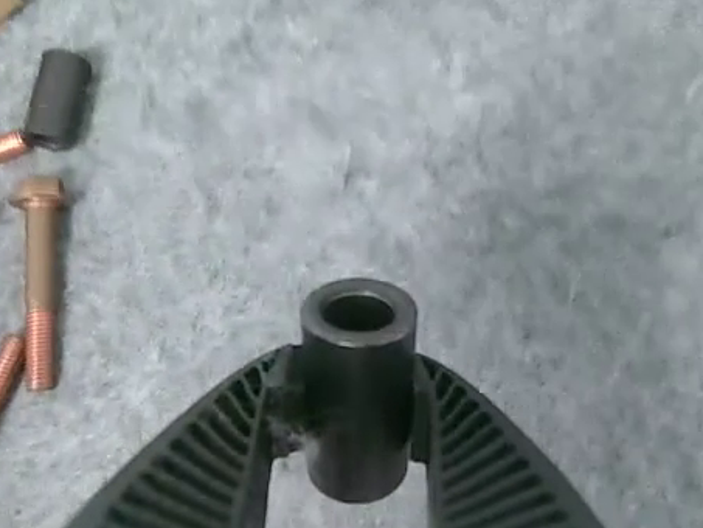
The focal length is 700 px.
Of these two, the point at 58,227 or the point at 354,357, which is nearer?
the point at 354,357

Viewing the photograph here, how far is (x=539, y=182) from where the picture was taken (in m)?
0.238

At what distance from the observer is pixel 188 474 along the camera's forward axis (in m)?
0.094

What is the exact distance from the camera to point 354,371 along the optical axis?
105mm

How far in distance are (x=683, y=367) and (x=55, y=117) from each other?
9.14 inches

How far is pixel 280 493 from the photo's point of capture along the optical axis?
0.227 m

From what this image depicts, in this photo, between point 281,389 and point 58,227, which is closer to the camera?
point 281,389

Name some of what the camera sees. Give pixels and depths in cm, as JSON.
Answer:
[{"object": "short black cylindrical sleeve", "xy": [357, 413], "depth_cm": 11.0}]

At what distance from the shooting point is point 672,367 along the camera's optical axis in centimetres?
21.5

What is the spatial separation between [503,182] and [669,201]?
2.18 inches

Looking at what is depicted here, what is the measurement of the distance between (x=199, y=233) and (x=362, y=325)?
0.150 meters

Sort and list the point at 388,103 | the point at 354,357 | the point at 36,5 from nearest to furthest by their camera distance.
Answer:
the point at 354,357
the point at 388,103
the point at 36,5

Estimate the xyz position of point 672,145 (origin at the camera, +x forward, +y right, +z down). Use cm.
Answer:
(23.3, 11.0, -4.1)

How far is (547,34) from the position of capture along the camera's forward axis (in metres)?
0.250

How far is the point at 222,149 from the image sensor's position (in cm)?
26.2

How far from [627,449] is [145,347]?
16.3 cm

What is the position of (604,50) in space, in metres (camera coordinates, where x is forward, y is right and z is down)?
(0.245, 0.090, -0.076)

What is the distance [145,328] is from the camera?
0.250 metres
